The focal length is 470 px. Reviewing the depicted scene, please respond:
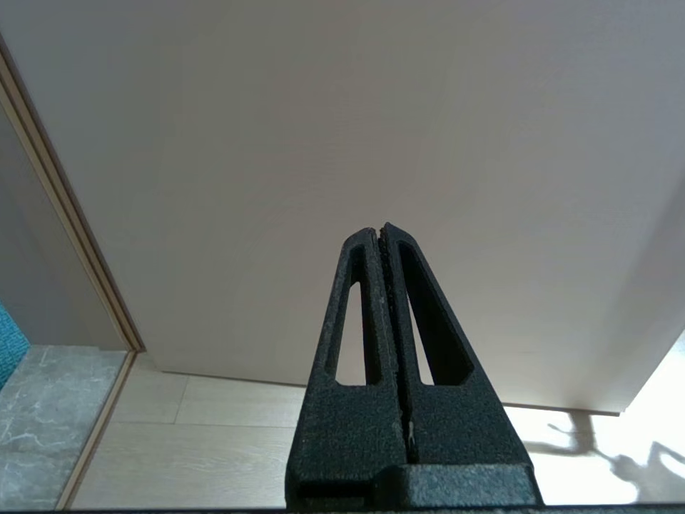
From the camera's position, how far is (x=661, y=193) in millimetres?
577

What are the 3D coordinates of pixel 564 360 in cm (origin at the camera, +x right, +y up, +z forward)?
(38.1, -17.8, 79.7)

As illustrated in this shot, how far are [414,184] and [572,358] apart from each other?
44.4 centimetres

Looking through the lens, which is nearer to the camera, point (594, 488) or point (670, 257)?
point (670, 257)

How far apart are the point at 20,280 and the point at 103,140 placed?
42.5 centimetres

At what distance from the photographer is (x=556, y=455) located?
2.722 ft

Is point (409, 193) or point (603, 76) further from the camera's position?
point (409, 193)

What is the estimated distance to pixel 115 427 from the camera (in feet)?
2.833

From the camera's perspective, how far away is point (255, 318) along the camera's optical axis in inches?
31.91

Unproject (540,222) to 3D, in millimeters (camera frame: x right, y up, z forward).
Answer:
(264, 46, 622)

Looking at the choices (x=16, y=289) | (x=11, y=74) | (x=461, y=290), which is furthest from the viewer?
(x=16, y=289)

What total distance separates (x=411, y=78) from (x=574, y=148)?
0.697ft

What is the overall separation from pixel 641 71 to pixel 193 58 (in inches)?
19.13

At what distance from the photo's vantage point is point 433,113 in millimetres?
541

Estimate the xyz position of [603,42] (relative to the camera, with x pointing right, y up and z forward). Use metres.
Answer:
(0.265, 0.218, 0.474)

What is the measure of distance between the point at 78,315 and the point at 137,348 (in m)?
0.134

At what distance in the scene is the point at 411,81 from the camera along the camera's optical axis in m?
0.520

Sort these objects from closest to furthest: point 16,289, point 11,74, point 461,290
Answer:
1. point 11,74
2. point 461,290
3. point 16,289

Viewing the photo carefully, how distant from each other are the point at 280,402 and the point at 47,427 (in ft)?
1.423

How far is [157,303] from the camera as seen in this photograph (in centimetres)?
81.4

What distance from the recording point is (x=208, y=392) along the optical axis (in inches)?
36.21

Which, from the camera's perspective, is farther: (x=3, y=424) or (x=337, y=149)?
(x=3, y=424)

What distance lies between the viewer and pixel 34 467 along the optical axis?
2.594 feet
